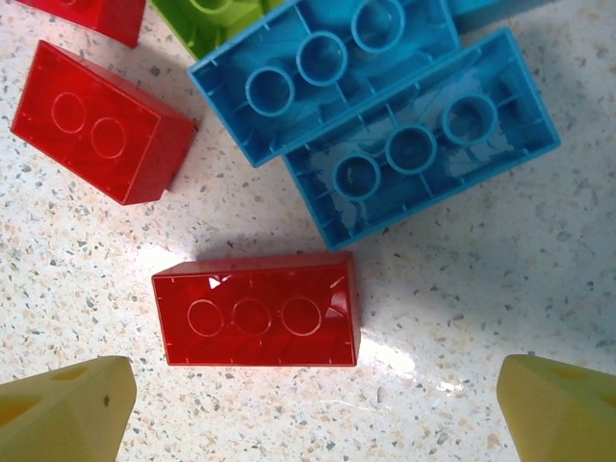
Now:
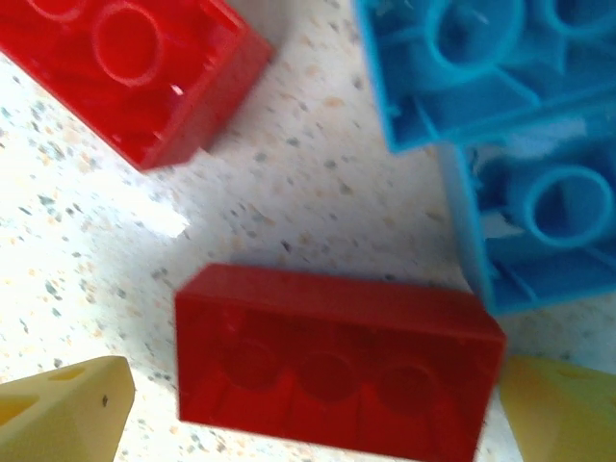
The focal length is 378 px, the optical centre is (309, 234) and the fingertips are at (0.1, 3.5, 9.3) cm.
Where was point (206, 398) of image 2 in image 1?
[182, 346]
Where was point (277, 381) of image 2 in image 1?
[223, 326]
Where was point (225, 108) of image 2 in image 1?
[174, 163]
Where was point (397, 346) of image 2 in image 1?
[288, 287]
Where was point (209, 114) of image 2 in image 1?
[163, 167]
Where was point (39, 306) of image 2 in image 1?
[84, 318]
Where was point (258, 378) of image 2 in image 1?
[212, 326]
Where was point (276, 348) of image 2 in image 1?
[219, 303]
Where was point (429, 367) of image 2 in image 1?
[311, 296]
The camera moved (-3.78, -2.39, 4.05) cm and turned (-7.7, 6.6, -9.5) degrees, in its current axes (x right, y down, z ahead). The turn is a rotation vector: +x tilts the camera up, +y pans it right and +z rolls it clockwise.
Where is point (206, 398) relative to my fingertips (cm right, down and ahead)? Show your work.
Match in image 1: (182, 346)
Lens distortion: small
Corrected for the turn = (182, 346) rotated by (7.7, -6.6, 9.5) degrees = (122, 270)
Parallax in y = 270 - 398 = -128 px
Pixels from centre = 270 - 234 = 36 px
Depth = (focal length * move down - pixels from centre * move ahead) / parallax = (378 * (-2.39) - 36 * 4.05) / (-128) = (-903.42 - 145.8) / (-128) = -1049.22 / (-128) = 8.2 cm
Right of the camera = (x - centre x) * depth / focal length = (206 - 309) * 8.2 / 378 = -2.2 cm
Down from the camera = (y - centre y) * depth / focal length = (398 - 234) * 8.2 / 378 = 3.6 cm
Offset = (right, down, depth) - fingertips = (-2.2, 3.6, 8.2) - (0.1, 3.5, 9.3) = (-2.3, 0.1, -1.1) cm
Between the fingers? maybe
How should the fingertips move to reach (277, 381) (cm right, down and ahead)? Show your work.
Match in image 1: (223, 326)
Lens distortion: small
Corrected for the turn = (223, 326) rotated by (7.7, -6.6, 9.5) degrees = (168, 257)
Parallax in y = 257 - 381 = -124 px
Pixels from centre = 257 - 234 = 23 px
Depth = (focal length * move down - pixels from centre * move ahead) / parallax = (378 * (-2.39) - 23 * 4.05) / (-124) = (-903.42 - 93.15) / (-124) = -996.57 / (-124) = 8.0 cm
Right of the camera = (x - centre x) * depth / focal length = (277 - 309) * 8.0 / 378 = -0.7 cm
Down from the camera = (y - centre y) * depth / focal length = (381 - 234) * 8.0 / 378 = 3.1 cm
Offset = (right, down, depth) - fingertips = (-0.7, 3.1, 8.0) - (0.1, 3.5, 9.3) = (-0.8, -0.4, -1.3) cm
Between the fingers? yes
